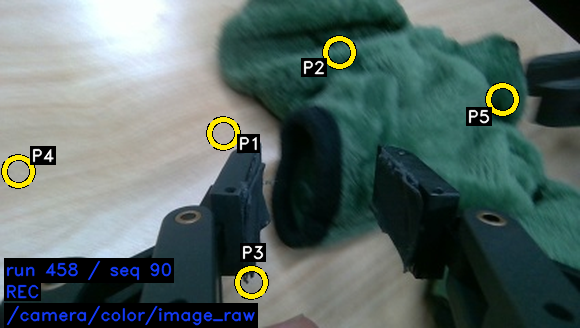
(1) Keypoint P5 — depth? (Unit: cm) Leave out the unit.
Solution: 16
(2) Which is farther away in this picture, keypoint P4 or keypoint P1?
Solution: keypoint P1
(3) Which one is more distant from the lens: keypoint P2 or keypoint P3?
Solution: keypoint P2
